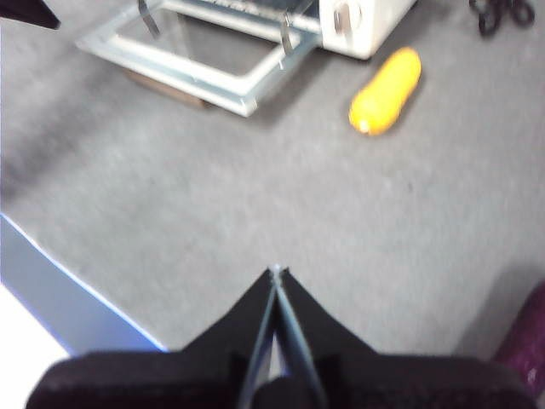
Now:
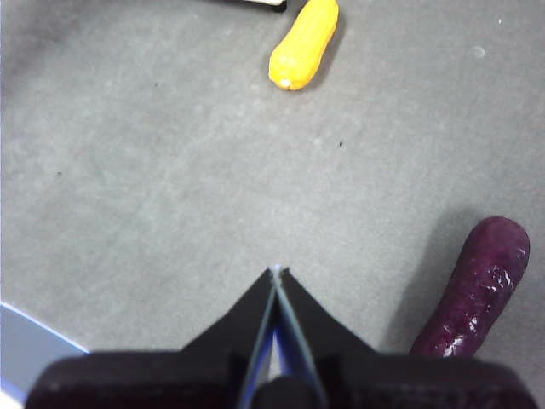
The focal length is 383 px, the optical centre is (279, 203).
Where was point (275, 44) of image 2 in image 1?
[356, 92]
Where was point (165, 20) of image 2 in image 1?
[259, 61]
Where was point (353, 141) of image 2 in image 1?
[423, 187]
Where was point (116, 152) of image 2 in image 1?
[203, 168]
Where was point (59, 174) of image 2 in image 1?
[151, 181]
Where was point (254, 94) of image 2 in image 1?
[332, 133]
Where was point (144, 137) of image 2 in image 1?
[229, 159]
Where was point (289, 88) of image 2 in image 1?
[367, 132]
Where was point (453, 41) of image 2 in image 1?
[529, 107]
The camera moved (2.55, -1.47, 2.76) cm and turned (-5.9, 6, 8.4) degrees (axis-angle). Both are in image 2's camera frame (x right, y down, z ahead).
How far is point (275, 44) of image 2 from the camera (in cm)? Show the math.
Match in image 1: (356, 92)
Lens distortion: small
Corrected for the turn = (356, 92) rotated by (5.9, -6, -8.4) degrees = (297, 42)
Shift in x = 297 - 275 = 22 px
Pixels from centre = 297 - 279 = 18 px
Depth = (focal length * move right - pixels from centre * move ahead) / shift = (383 * 2.55 - 18 * 2.76) / 22 = (976.65 - 49.68) / 22 = 926.97 / 22 = 42.1 cm
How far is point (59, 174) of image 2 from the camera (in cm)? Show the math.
Match in image 1: (151, 181)
Lens distortion: small
Corrected for the turn = (151, 181) rotated by (5.9, -6, -8.4) degrees = (98, 162)
Shift in x = 98 - 59 = 39 px
Pixels from centre = 98 - 279 = -181 px
Depth = (focal length * move right - pixels from centre * move ahead) / shift = (383 * 2.55 - (-181) * 2.76) / 39 = (976.65 - (-499.56)) / 39 = 1476.21 / 39 = 37.9 cm
